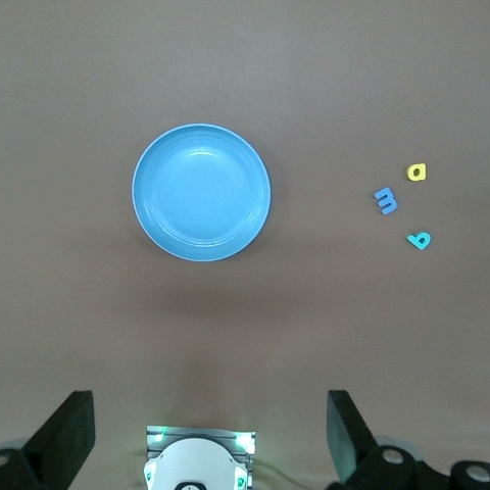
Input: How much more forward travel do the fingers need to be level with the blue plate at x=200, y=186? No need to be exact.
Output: Something like 17 inches.
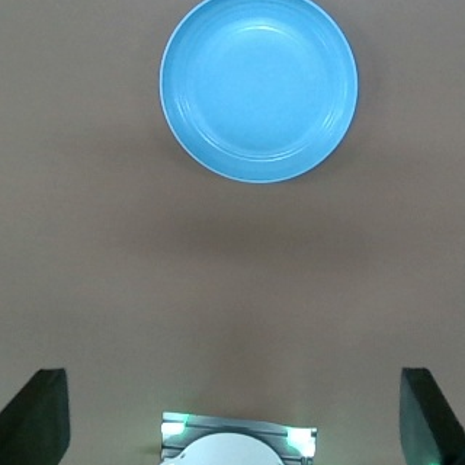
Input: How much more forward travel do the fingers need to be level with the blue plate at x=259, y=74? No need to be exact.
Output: Something like 17 inches.
